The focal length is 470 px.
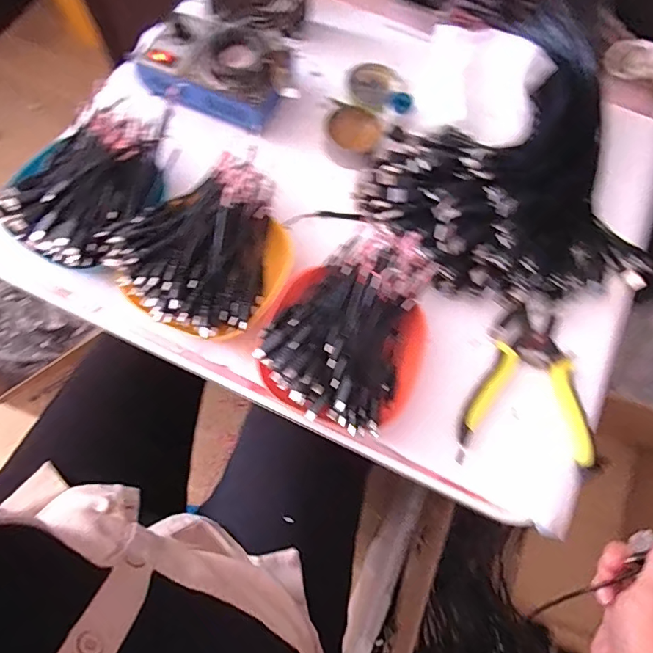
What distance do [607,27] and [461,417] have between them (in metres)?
0.48

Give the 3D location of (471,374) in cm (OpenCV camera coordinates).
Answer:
(13.4, 4.4, 43.3)

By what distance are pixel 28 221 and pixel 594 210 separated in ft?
1.80

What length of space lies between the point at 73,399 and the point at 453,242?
0.47 m

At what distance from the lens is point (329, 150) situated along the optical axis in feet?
1.67

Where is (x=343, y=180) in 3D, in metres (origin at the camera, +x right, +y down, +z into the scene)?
(0.019, -0.159, 0.509)

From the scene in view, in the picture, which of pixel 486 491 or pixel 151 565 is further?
pixel 486 491

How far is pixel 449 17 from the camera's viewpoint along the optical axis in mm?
580

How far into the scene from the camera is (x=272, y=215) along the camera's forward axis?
1.464 feet

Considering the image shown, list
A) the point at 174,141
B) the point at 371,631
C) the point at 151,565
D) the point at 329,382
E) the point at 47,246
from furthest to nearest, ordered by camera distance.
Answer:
the point at 371,631, the point at 174,141, the point at 47,246, the point at 329,382, the point at 151,565

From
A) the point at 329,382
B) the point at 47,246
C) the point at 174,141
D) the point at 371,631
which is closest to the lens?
the point at 329,382

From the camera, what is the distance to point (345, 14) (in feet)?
1.93

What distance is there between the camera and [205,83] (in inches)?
19.23

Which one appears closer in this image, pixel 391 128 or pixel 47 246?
pixel 47 246

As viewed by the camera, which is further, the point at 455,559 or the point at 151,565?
the point at 455,559

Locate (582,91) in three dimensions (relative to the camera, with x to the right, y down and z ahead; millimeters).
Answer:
(288, -265, 527)

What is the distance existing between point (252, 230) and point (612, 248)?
36.1 cm

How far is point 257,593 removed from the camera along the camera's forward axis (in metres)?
0.34

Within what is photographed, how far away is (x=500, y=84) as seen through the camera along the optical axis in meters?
0.52

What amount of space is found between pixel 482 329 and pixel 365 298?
132 millimetres

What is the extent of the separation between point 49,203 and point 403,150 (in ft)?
1.14

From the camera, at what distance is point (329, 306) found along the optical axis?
0.40m

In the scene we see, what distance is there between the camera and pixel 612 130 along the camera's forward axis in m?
0.52
